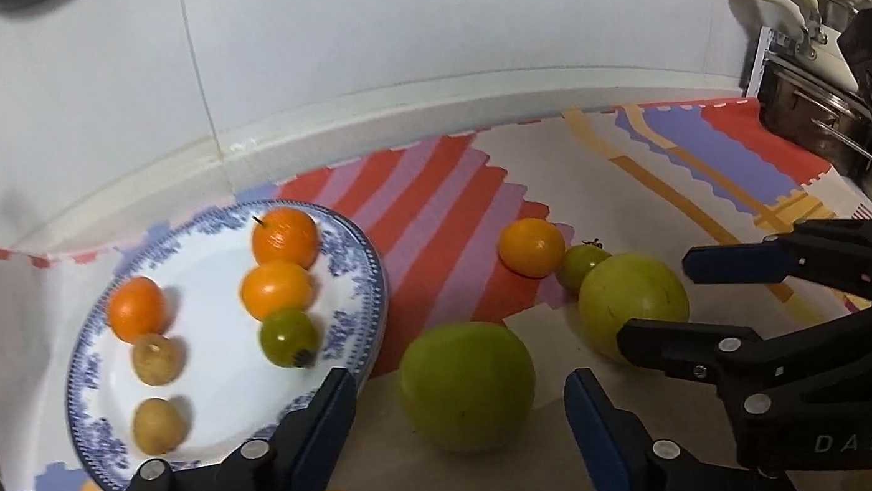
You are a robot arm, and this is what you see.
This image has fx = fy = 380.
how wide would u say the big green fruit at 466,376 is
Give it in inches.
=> about 1.8 inches
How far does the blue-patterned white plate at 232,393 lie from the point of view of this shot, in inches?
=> about 6.0 inches
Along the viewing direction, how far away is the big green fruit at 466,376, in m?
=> about 0.119 meters
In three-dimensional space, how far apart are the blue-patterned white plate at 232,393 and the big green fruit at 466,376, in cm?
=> about 11.9 centimeters
